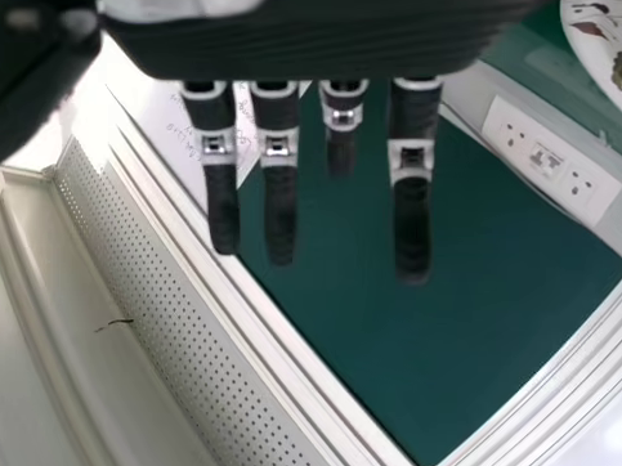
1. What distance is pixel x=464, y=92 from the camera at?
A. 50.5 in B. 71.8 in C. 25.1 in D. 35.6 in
C. 25.1 in
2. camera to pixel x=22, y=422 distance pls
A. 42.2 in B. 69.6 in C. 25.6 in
C. 25.6 in
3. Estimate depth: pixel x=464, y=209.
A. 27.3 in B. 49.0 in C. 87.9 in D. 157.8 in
A. 27.3 in
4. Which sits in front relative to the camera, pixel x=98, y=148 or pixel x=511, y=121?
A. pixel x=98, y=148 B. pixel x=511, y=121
B. pixel x=511, y=121
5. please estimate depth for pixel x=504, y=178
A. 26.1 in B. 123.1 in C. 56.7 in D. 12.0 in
A. 26.1 in
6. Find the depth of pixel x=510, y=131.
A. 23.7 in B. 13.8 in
A. 23.7 in
